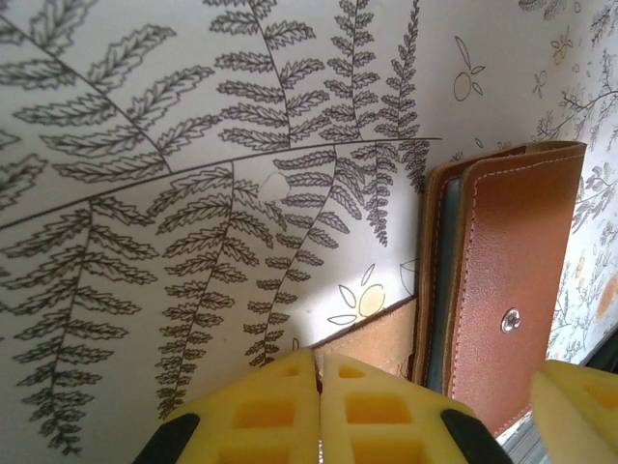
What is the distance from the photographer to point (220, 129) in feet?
0.220

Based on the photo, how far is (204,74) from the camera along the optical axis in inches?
2.47

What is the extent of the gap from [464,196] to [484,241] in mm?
17

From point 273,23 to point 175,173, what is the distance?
33 millimetres

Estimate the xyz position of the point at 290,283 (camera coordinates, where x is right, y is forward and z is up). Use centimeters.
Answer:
(-0.5, 8.7, -1.2)

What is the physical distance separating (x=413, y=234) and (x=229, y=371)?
0.211 feet

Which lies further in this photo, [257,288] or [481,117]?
[481,117]

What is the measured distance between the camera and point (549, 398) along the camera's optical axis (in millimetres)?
75

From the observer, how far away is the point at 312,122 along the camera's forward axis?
0.259 ft

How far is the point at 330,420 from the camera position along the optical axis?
62 millimetres

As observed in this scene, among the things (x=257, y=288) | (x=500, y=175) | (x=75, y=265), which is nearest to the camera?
(x=75, y=265)

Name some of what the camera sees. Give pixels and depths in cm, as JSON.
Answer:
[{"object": "tan strap", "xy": [372, 339], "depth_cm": 11.2}]

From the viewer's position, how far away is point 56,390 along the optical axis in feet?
0.201

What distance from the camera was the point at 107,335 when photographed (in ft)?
0.211

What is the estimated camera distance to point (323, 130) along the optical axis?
81 mm

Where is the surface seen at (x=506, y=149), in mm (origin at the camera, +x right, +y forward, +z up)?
(69, 132, 29)

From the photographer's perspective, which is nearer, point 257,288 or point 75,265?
point 75,265
